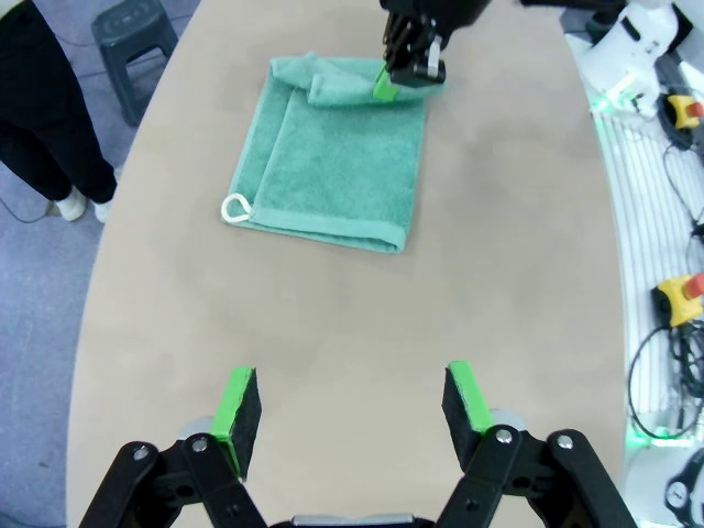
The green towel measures 18.9 centimetres across.
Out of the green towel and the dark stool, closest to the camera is the green towel.
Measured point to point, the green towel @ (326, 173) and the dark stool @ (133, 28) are 119.5 centimetres apart.
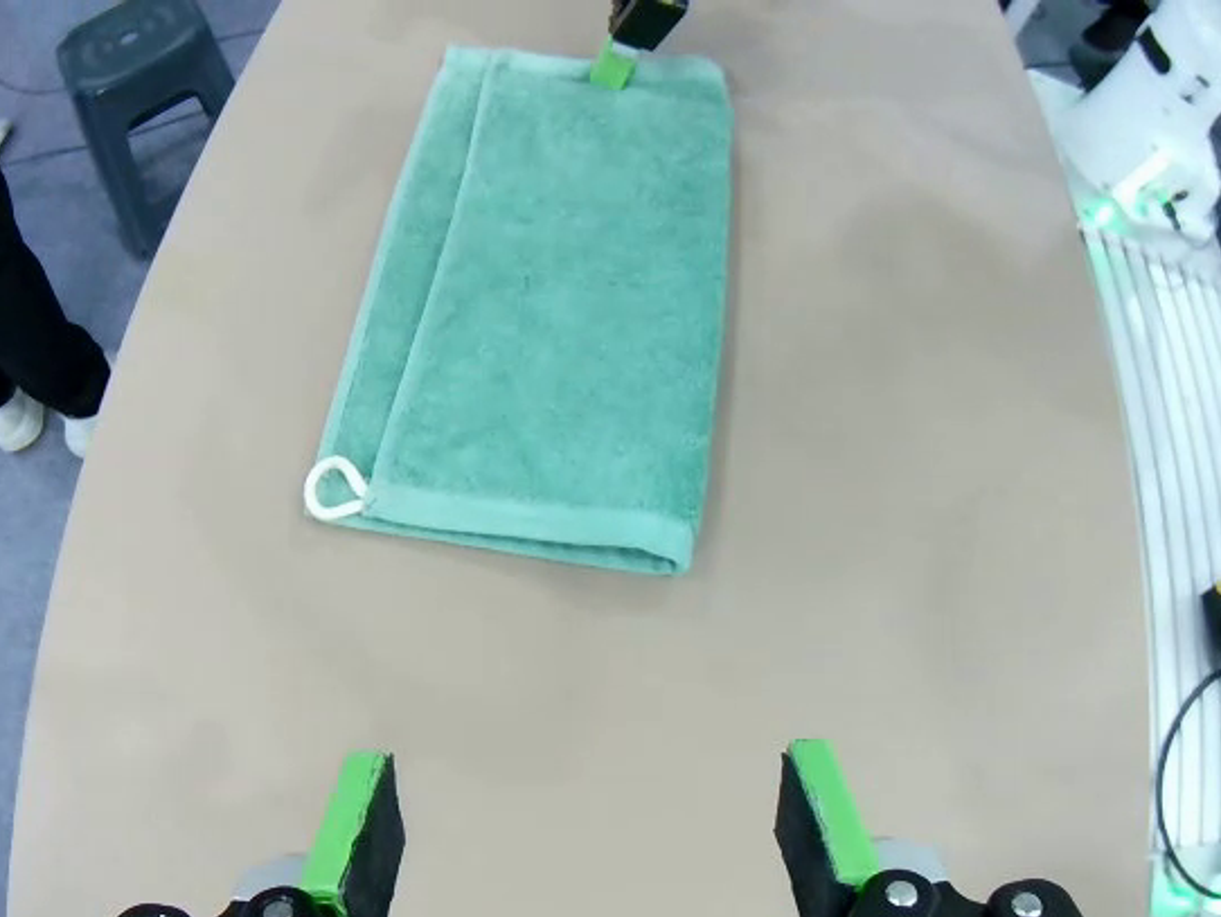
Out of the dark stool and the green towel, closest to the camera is the green towel.
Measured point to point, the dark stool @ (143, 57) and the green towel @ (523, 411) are 121.4 centimetres apart.
